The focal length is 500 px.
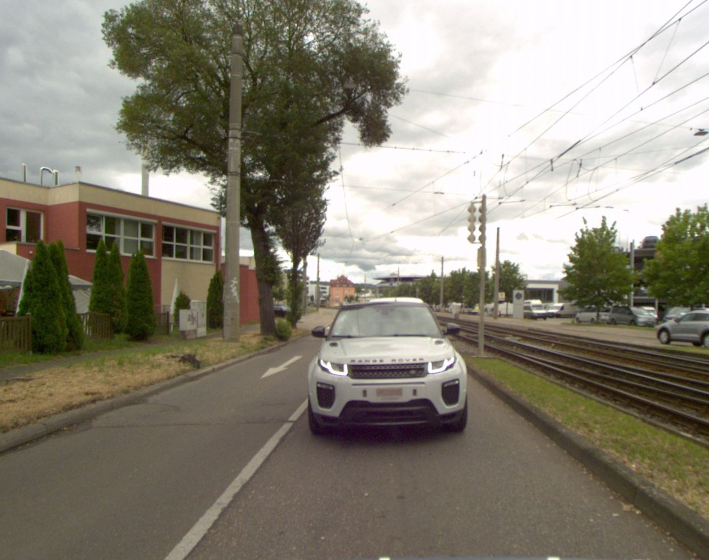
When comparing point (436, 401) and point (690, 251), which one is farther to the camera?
point (690, 251)

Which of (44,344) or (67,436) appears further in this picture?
(44,344)

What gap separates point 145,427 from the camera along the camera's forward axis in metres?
7.32

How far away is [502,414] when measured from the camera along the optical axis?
23.9ft

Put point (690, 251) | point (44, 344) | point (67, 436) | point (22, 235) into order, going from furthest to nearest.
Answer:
point (690, 251) > point (22, 235) > point (44, 344) > point (67, 436)

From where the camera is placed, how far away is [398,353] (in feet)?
19.2

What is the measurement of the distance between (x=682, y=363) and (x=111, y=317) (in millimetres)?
17870

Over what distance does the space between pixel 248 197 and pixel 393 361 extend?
1560 cm

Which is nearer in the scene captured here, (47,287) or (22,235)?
(47,287)

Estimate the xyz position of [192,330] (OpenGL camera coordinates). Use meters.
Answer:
(-6.69, -2.17, -21.45)

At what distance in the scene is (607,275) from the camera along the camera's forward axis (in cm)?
4211

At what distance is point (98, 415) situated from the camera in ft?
25.3

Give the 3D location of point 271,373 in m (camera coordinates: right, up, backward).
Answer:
(-2.09, -2.43, -12.98)

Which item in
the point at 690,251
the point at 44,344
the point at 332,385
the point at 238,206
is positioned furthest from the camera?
the point at 690,251

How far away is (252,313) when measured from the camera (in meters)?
37.0

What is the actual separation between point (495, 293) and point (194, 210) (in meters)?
47.3

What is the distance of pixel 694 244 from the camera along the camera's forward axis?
30.3 metres

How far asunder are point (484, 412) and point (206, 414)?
14.4 feet

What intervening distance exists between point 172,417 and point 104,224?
20240 millimetres

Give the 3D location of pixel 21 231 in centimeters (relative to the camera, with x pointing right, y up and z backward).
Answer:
(-1540, 216, -2462)

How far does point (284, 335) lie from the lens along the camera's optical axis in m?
21.5

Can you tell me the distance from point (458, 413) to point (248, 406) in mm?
4457

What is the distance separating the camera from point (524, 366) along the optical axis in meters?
13.4
